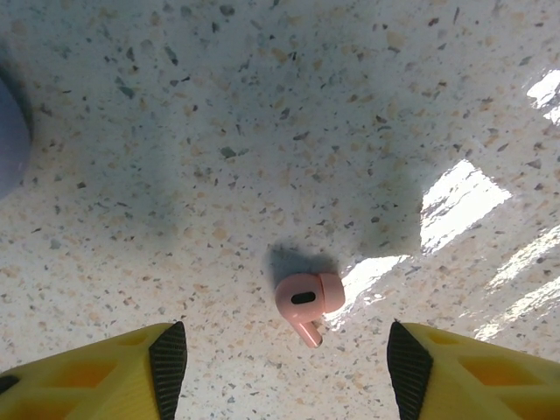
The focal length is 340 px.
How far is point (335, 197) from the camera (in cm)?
10.0
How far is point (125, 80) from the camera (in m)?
0.090
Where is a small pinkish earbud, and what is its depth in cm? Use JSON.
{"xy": [306, 297], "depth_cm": 10.4}
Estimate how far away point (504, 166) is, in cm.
9.2
